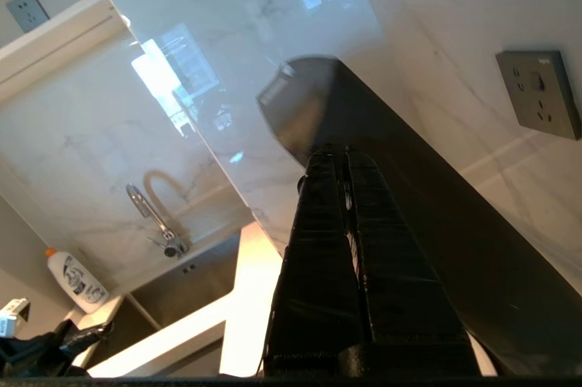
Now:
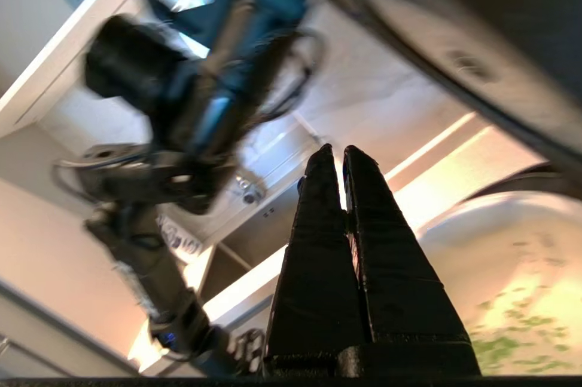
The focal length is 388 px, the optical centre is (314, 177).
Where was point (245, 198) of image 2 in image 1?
[166, 250]
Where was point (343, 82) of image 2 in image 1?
[282, 161]
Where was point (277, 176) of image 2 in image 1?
[205, 232]
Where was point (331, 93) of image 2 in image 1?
[270, 169]
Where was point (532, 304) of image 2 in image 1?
out of view
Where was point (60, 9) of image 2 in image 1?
[8, 27]
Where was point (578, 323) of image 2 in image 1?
out of view
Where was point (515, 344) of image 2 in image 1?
out of view
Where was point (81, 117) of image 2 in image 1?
[2, 138]
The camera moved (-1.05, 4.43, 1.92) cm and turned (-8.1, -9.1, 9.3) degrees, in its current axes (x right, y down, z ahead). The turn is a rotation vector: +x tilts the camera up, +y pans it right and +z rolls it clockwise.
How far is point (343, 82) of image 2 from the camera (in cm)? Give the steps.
Match in image 1: (282, 161)
Lens distortion: small
With the camera's turn undone = (282, 161) rotated by (8.1, 9.1, -9.3) degrees = (337, 106)
Disparity in y = 106 - 82 = 24 px
Pixels from centre = 106 - 177 = -71 px
Depth = (focal length * move down - pixels from centre * move ahead) / disparity = (388 * 4.43 - (-71) * 1.92) / 24 = (1718.84 - (-136.32)) / 24 = 1855.16 / 24 = 77.3 cm
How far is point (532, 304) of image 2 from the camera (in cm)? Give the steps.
Match in image 1: out of view, so can't triangulate
Estimated depth ~ 37.5 cm
